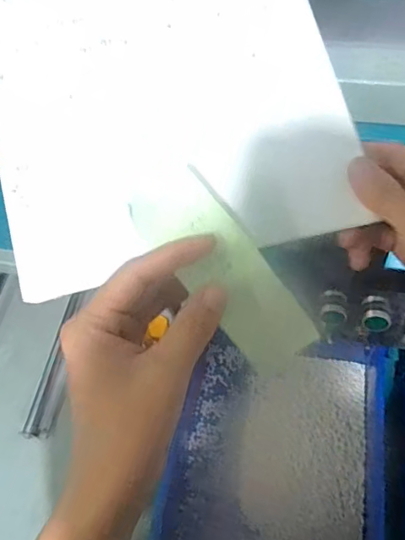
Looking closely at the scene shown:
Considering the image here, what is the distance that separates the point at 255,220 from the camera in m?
0.300

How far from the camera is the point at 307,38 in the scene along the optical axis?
0.327 m

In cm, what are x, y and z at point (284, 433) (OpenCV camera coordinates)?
(12.0, 23.8, 72.5)

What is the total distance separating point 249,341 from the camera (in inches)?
10.97

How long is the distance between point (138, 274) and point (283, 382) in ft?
1.817

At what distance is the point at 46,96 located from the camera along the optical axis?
33.8 centimetres

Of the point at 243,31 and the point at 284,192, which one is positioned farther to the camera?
the point at 243,31

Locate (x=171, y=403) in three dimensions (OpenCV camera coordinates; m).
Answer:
(-0.015, 0.064, 0.240)

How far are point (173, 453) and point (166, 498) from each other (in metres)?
0.059

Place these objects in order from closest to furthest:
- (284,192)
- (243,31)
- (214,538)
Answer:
(284,192) → (243,31) → (214,538)

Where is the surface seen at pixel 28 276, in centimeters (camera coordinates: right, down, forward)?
(-12.1, 0.4, 34.3)

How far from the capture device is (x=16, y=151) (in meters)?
0.348

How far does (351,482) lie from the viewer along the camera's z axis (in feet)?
2.206

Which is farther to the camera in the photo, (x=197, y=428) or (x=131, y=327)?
(x=197, y=428)

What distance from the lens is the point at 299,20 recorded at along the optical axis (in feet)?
1.085

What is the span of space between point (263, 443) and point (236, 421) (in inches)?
1.95

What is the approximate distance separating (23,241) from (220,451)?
504 mm

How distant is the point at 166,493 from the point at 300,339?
0.520m

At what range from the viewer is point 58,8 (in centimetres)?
34.9

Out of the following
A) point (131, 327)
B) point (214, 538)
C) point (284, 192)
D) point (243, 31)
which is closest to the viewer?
point (131, 327)

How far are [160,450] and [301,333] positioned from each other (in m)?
0.095

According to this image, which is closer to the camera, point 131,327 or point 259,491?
point 131,327

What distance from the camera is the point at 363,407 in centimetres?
71.1
